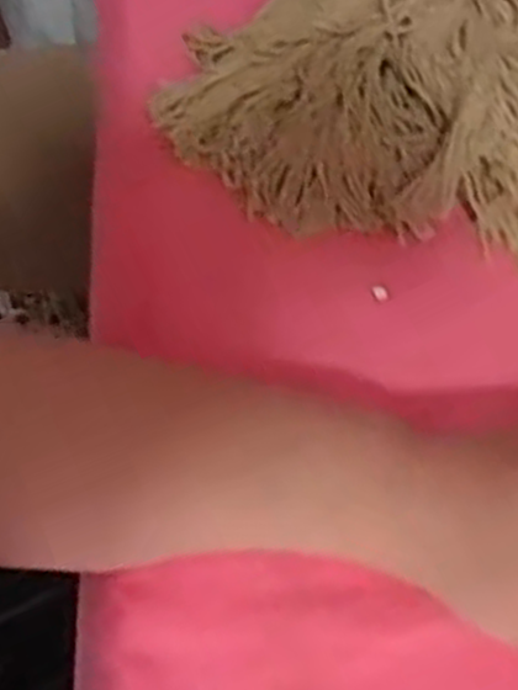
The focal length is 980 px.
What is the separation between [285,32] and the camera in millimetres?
417

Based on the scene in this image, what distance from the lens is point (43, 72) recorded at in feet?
2.583

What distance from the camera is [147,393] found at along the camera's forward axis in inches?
13.30

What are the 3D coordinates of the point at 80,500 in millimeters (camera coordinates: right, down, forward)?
(-60, 51, 333)

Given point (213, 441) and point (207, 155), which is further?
point (207, 155)

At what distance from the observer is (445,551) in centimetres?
32.1

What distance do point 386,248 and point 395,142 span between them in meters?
0.044

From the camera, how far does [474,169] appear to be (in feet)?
1.294

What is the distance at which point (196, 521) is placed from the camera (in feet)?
1.102

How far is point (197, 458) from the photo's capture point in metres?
0.333

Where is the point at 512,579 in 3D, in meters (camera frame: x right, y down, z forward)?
(0.073, 0.067, 0.316)

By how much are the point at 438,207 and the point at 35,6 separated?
0.654 m

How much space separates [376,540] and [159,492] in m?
0.070

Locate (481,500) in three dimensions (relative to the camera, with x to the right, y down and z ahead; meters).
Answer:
(0.066, 0.045, 0.319)

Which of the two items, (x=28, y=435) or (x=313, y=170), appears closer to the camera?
(x=28, y=435)

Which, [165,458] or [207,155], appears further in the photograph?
[207,155]

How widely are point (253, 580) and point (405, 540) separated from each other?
0.209 feet

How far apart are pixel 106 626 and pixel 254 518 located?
2.67 inches

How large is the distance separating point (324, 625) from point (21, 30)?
2.520 feet

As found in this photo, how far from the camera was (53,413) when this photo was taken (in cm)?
33.1

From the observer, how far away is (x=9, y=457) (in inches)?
12.82
